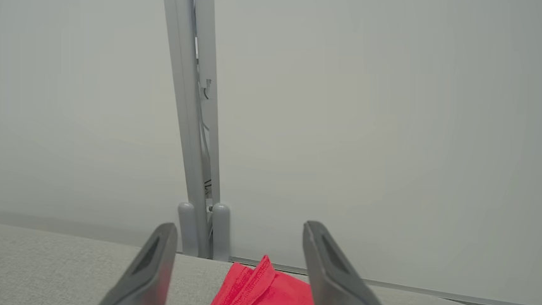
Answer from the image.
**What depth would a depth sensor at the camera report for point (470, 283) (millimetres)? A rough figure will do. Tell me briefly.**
Close to 619 mm.

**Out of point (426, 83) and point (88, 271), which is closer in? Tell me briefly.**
That would be point (88, 271).

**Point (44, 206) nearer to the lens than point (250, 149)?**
no

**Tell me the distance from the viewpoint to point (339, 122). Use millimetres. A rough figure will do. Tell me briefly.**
It's 538 mm away.

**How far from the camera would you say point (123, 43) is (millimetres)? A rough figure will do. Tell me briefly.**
Estimated at 533 mm.

